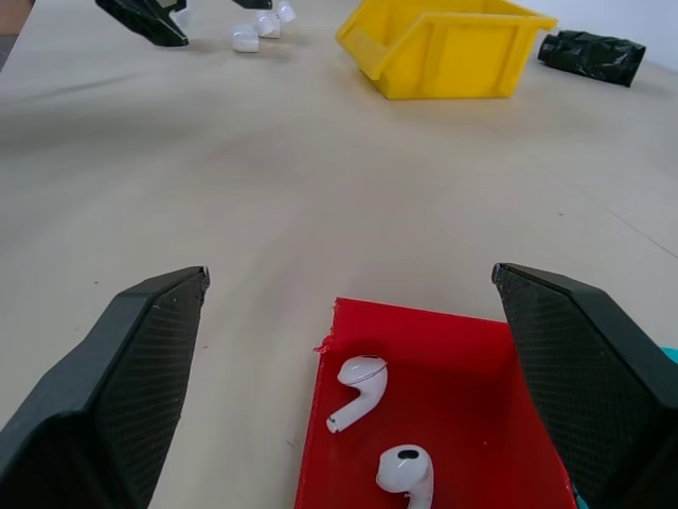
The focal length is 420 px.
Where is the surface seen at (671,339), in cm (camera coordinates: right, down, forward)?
(16.8, 4.0, 20.5)

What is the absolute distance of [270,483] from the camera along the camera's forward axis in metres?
0.144

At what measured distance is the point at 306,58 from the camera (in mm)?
467

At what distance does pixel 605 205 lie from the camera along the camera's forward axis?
304 millimetres

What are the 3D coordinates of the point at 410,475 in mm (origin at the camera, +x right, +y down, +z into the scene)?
(26, 75, 143)

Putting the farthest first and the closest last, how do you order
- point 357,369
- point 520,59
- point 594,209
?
point 520,59
point 594,209
point 357,369

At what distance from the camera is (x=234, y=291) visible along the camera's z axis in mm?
205

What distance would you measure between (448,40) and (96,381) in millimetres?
400

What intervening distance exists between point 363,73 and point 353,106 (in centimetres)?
8.5

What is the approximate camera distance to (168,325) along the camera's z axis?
0.255 ft

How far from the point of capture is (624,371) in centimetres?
6.1

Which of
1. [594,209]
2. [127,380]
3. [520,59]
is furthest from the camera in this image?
[520,59]

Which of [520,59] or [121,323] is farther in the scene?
[520,59]

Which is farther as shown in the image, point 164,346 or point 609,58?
point 609,58

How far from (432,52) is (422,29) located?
0.024m

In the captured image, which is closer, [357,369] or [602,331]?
[602,331]

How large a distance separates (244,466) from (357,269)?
0.354 feet

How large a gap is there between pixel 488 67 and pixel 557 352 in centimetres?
39.9

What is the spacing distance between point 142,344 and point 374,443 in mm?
120

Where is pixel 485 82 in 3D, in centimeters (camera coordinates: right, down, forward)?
(15.2, -17.7, 41.3)

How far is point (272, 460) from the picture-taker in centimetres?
15.0

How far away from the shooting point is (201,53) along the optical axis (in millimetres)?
457

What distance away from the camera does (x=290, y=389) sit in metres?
0.170
